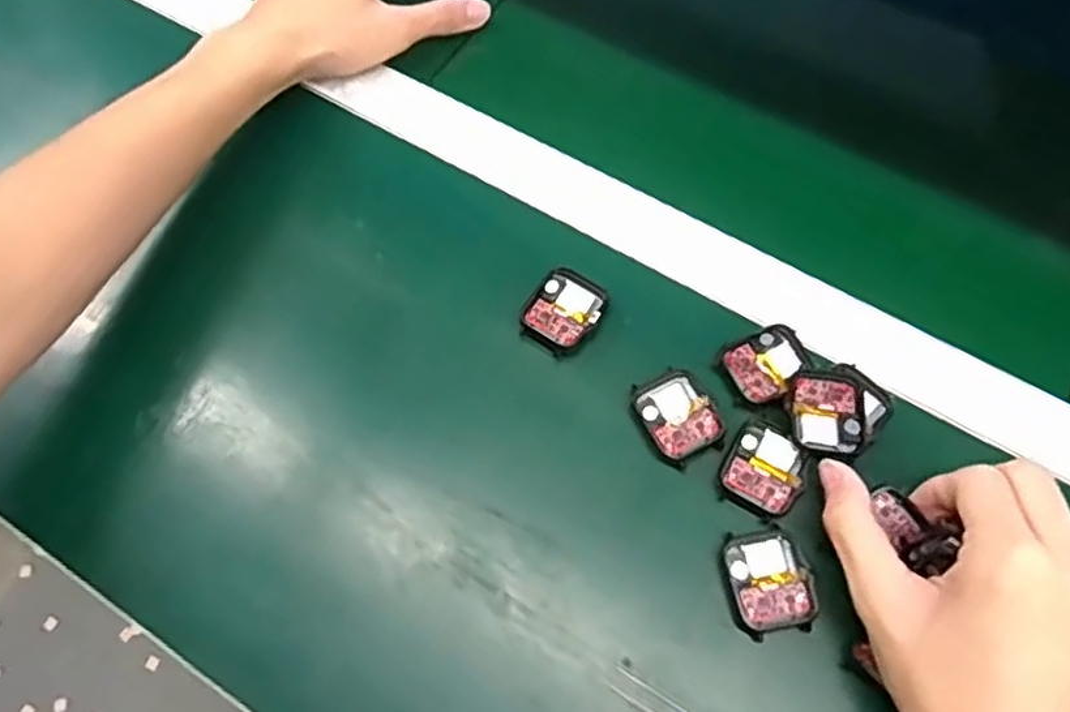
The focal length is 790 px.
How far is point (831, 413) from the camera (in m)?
0.389
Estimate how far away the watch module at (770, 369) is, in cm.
41.0
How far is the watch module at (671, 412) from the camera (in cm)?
40.4
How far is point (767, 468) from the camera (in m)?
0.381
